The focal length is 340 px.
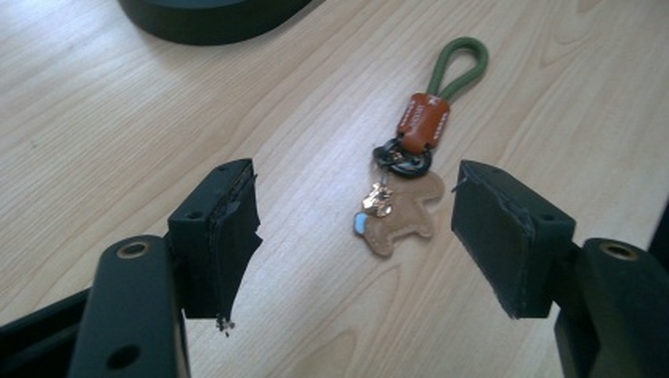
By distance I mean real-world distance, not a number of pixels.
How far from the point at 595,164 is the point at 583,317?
0.18m

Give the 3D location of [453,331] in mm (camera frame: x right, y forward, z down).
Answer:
(58, 166, 70)

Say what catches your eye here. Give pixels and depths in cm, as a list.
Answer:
- orange tag (425, 122): 20.2 cm
- tan animal-shaped charm (399, 214): 19.0 cm

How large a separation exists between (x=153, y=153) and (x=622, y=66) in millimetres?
316

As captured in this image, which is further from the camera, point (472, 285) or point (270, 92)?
point (270, 92)

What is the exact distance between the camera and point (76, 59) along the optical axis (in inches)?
9.09

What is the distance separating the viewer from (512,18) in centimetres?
25.5

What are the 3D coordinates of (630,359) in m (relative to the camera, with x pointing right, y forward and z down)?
(0.041, 0.048, 0.024)

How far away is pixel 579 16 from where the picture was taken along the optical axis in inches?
10.09

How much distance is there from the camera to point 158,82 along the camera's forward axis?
22.4 centimetres

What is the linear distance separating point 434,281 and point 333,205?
0.218 ft

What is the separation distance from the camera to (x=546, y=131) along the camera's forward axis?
21.4 centimetres

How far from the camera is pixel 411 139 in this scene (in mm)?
198

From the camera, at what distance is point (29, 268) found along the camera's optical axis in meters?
0.17

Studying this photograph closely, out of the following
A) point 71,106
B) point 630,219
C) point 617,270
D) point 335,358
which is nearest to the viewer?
point 617,270

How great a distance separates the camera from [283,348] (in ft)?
0.53

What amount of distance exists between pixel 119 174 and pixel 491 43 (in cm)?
26.0

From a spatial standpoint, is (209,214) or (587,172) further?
(587,172)
